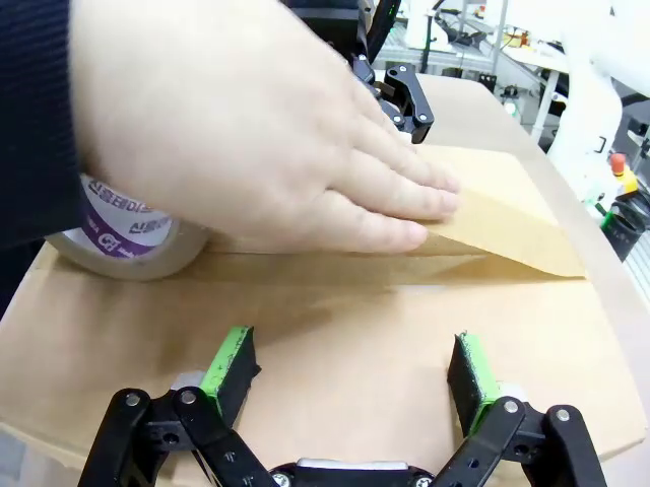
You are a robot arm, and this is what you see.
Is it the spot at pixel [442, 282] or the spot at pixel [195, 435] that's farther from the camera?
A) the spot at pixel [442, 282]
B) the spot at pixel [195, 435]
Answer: A)
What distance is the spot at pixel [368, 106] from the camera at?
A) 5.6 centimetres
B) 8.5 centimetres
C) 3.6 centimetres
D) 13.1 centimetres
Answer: D)
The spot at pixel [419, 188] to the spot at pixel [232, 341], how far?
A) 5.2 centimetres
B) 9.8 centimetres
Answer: B)
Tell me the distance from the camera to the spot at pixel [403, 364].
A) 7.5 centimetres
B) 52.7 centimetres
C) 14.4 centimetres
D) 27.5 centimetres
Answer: C)
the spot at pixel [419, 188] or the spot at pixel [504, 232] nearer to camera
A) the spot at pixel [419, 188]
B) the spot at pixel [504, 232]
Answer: A)
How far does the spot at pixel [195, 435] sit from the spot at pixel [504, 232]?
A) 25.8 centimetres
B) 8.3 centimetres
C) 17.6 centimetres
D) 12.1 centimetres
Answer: C)
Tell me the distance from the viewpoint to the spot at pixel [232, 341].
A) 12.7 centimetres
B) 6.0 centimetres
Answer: A)
